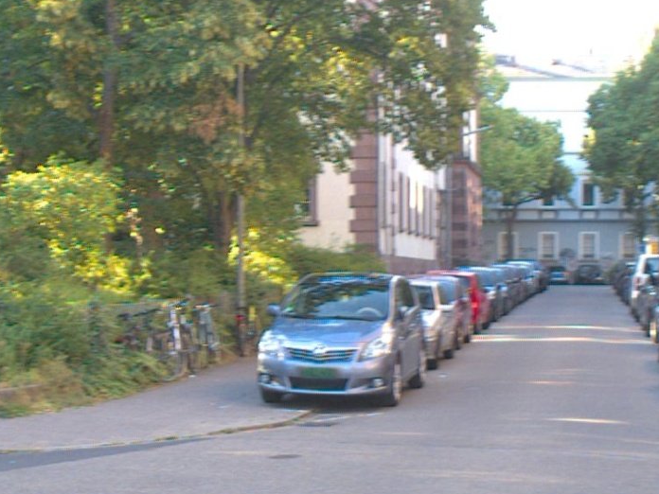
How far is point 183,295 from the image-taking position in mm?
25365

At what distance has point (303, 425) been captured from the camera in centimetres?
1802

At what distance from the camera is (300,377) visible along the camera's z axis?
18781 millimetres

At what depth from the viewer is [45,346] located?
1898 centimetres

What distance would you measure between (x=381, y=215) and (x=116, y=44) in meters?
29.2

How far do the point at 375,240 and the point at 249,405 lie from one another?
33101mm

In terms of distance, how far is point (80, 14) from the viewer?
27.2m

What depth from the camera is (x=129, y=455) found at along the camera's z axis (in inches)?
565

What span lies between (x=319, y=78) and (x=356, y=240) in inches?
825

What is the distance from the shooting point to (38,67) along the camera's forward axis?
26.9m

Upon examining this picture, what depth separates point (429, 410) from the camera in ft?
63.0

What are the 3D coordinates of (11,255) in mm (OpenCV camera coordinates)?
(-4557, 106, 21823)

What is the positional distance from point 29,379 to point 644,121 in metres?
56.0

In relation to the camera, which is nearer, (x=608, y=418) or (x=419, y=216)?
(x=608, y=418)

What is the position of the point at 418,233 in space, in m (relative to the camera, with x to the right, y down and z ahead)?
(3.84, -0.56, 66.16)

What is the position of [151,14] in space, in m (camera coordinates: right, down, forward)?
(-2.89, -3.60, 24.83)

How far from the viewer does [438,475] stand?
1255cm

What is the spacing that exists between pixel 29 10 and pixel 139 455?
14158 mm

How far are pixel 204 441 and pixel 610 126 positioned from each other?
193 feet
